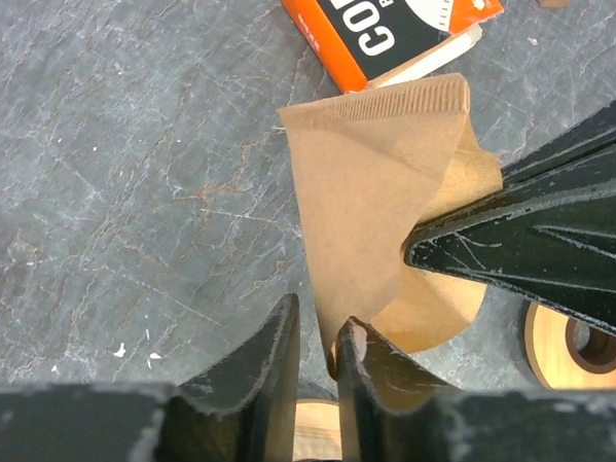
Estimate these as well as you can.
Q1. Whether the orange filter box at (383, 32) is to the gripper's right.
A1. yes

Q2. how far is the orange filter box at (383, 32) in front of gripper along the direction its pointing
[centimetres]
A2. 25.0 centimetres forward.

